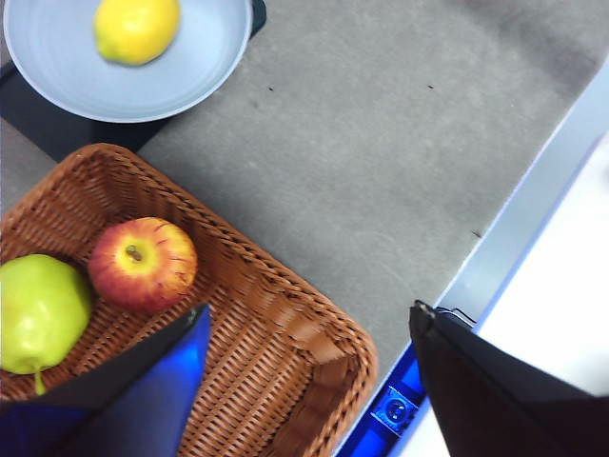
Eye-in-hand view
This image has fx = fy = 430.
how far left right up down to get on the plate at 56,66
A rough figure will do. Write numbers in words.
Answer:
Ten inches left, three inches up.
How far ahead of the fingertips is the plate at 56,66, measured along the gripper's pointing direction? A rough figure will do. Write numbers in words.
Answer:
Fourteen inches.
